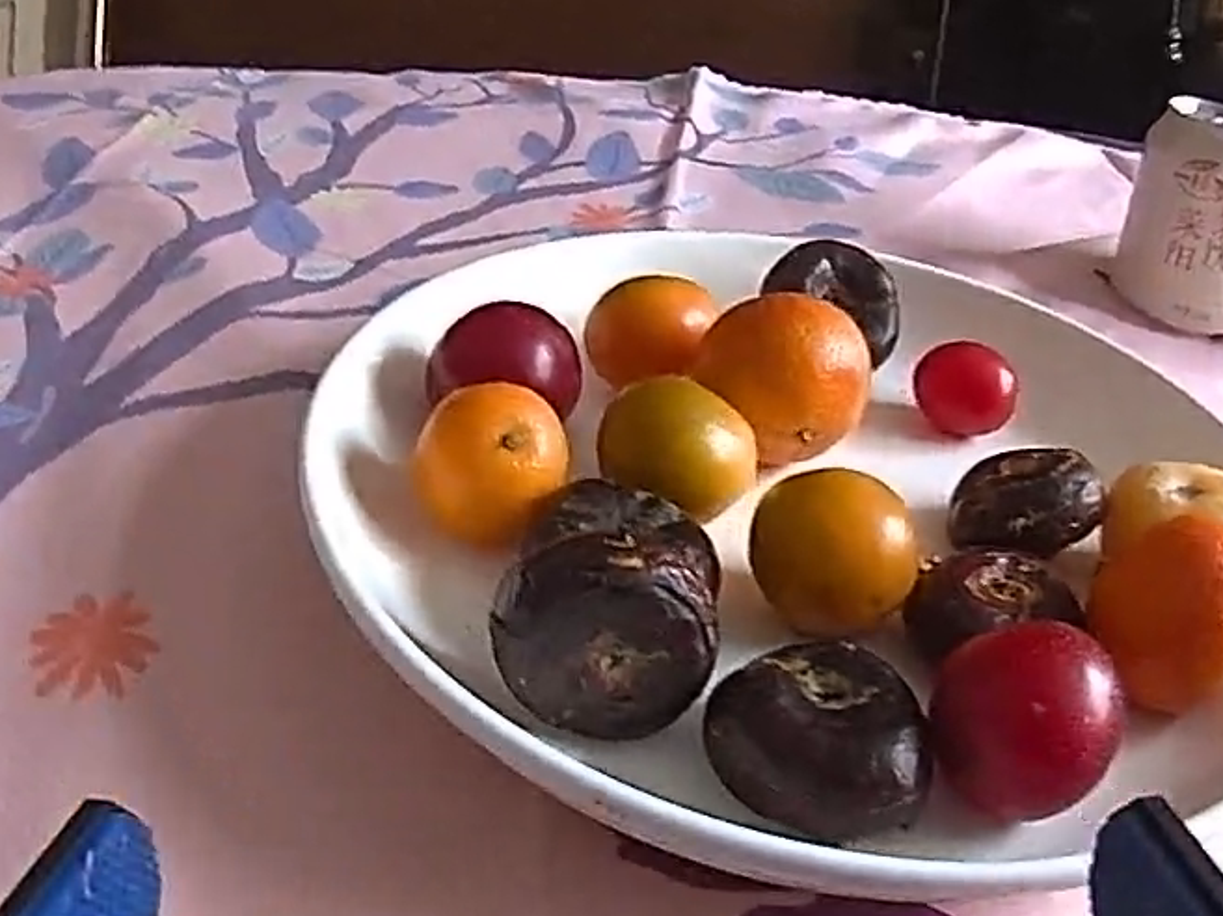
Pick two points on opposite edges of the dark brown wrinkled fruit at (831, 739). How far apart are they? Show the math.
Physical size ≈ 4.0 cm
Edge pixels: (712, 764), (925, 721)
Apparent size = √((925 - 712)² + (764 - 721)²) = 217 px
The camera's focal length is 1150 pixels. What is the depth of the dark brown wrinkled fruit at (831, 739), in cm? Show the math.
Distance = focal length · physical size / apparent size = 1150 · 4.0 / 217 = 21.2 cm
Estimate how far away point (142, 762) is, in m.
0.214
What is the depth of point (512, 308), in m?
0.290
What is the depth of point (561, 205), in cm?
46.2
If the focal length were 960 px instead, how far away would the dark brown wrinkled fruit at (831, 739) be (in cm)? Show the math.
Distance = focal length · physical size / apparent size = 960 · 4.0 / 217 = 17.7 cm
